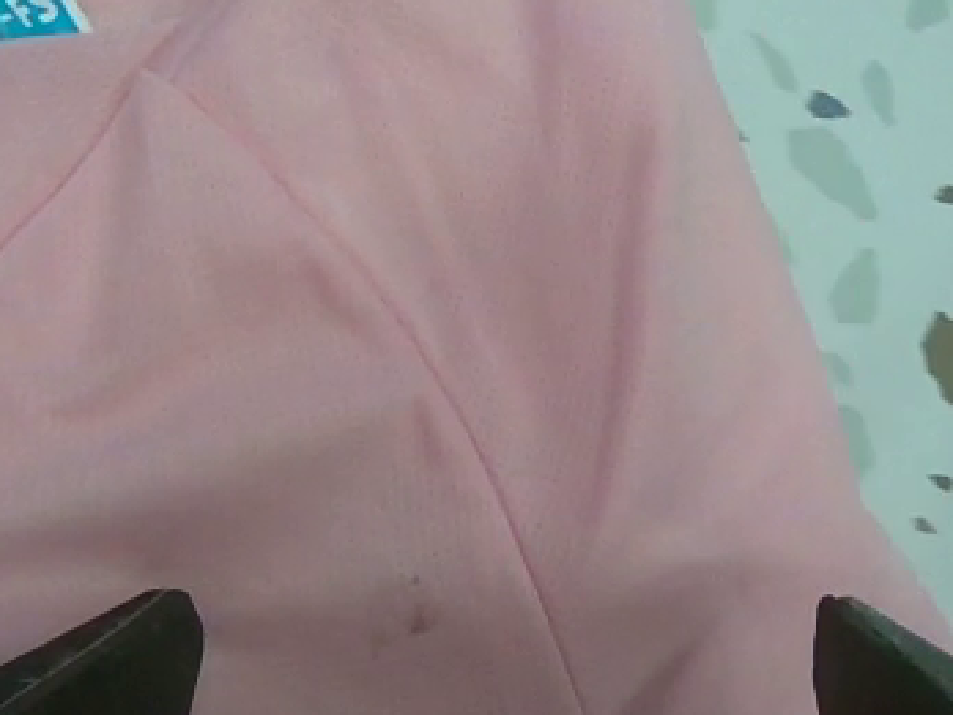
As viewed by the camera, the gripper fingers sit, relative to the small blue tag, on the right.
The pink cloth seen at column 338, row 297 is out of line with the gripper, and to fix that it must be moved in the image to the right.
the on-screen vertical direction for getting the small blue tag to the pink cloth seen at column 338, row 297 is down
